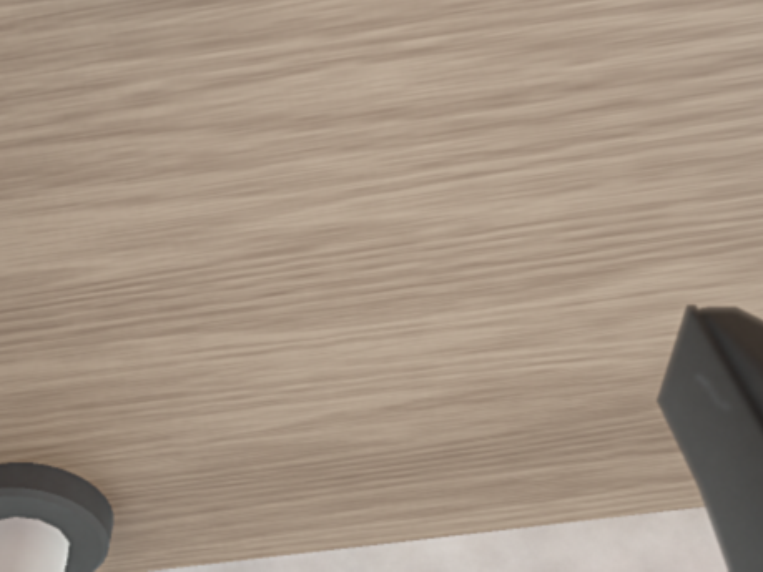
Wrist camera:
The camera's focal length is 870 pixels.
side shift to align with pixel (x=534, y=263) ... 10.6 cm to the right
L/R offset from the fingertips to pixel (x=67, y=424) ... 12.0 cm to the left
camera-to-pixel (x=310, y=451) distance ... 46.3 cm
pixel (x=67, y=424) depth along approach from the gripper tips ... 25.1 cm
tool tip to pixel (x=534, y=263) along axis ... 24.8 cm
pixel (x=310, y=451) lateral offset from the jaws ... 0.5 cm to the right
